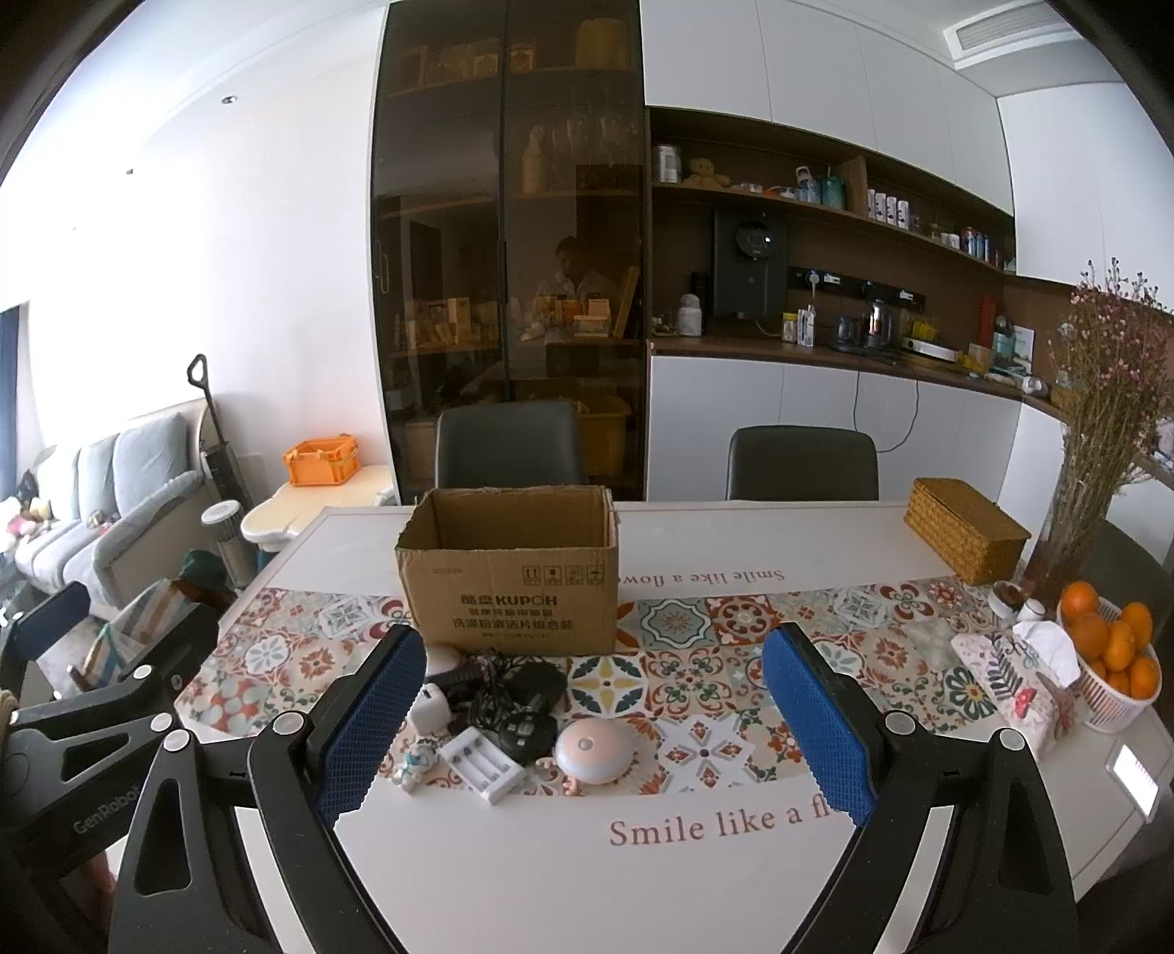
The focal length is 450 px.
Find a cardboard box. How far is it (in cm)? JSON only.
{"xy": [511, 571], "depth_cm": 44.3}
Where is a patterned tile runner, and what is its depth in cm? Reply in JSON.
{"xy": [682, 677], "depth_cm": 47.6}
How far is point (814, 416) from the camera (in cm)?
123.2
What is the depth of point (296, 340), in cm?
154.1
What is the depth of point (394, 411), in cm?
137.2
